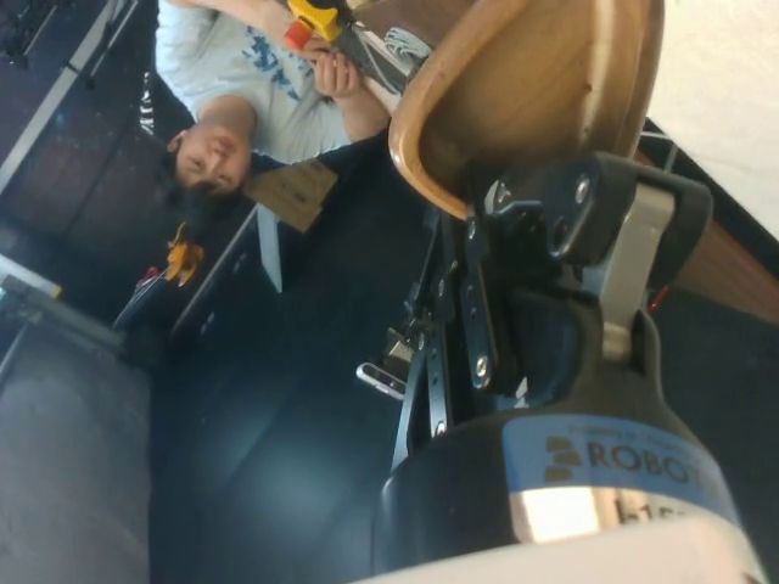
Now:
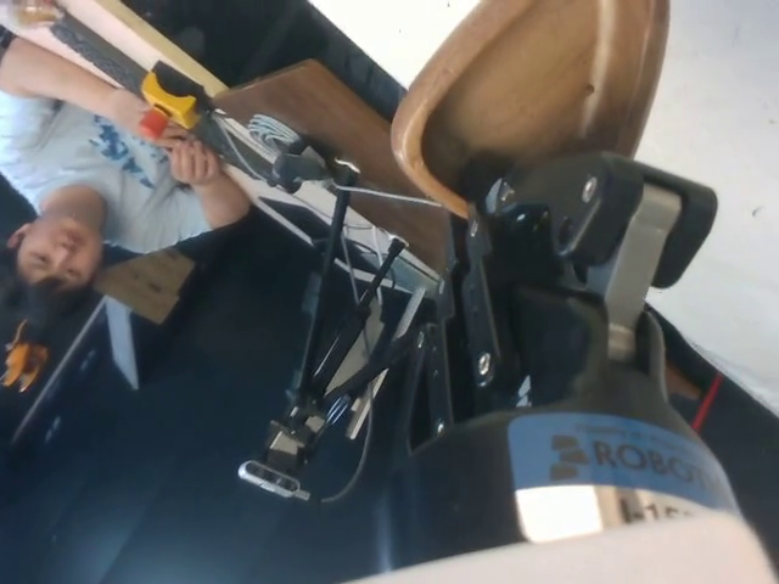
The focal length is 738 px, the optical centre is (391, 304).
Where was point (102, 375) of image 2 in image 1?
[251, 278]
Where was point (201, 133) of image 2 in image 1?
[343, 45]
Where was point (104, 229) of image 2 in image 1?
[253, 138]
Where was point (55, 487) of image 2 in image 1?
[206, 375]
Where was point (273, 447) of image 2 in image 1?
[391, 353]
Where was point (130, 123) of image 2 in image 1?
[278, 35]
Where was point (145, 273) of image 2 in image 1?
[292, 183]
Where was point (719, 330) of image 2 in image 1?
out of view
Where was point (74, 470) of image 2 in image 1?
[223, 361]
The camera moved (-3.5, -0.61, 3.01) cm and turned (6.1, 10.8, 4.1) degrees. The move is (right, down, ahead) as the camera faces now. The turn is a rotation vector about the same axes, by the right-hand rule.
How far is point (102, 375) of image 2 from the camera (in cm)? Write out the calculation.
Match in image 1: (251, 278)
Lens distortion: small
Without the rotation = (251, 278) rotated by (-6.1, -10.8, -4.1) degrees = (100, 373)
Parallax in x = 100 - 102 = -2 px, too small to triangulate
Depth: about 390.5 cm
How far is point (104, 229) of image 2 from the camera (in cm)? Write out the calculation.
Match in image 1: (253, 138)
Lens distortion: small
Without the rotation = (253, 138) rotated by (-6.1, -10.8, -4.1) degrees = (96, 228)
Parallax in x = 96 - 104 = -8 px, too small to triangulate
Depth: about 172.5 cm
